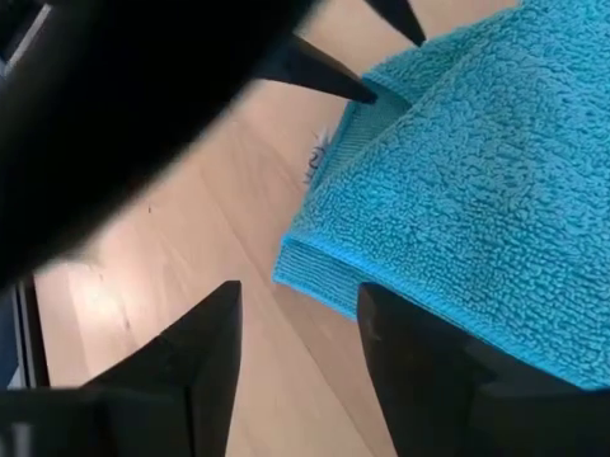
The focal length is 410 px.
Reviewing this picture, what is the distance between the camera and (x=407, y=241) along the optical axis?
156 millimetres

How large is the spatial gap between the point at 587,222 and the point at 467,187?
0.036 meters

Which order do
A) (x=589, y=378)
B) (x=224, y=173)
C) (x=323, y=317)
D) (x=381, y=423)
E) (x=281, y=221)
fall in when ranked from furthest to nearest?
(x=224, y=173)
(x=281, y=221)
(x=323, y=317)
(x=381, y=423)
(x=589, y=378)

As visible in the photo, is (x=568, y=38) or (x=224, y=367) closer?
(x=224, y=367)

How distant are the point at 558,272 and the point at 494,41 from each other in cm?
8.1

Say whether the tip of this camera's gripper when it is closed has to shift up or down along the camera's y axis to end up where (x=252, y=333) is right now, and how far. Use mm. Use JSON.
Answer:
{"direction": "down", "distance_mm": 32}

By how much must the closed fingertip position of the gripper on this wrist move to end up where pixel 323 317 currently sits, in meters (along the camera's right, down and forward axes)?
(0.007, 0.020, 0.071)

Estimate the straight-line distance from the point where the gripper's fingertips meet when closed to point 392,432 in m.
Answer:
0.037

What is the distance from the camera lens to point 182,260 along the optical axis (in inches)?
9.45

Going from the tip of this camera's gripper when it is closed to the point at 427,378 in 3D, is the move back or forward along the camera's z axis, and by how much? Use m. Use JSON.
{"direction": "back", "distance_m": 0.036}

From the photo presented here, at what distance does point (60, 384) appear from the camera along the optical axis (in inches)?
10.74

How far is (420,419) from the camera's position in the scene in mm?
76

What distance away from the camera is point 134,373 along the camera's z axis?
0.187 ft

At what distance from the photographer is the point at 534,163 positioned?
0.139m

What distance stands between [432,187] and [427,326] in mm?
85

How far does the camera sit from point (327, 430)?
16.5 cm

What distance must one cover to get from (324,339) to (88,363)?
0.179 metres

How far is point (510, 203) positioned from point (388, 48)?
107 millimetres

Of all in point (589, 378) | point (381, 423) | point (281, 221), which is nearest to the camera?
point (589, 378)

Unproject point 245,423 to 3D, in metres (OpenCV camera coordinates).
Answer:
(-0.027, 0.088, 0.185)

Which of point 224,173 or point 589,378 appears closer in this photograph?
point 589,378

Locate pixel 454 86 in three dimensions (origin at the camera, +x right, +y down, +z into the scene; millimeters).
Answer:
(53, -51, 153)

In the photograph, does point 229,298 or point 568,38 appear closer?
point 229,298

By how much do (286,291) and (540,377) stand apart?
138 millimetres

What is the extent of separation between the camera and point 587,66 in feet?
0.459

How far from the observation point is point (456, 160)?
0.151 m

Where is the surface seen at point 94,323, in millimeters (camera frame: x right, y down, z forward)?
(-144, 65, 270)
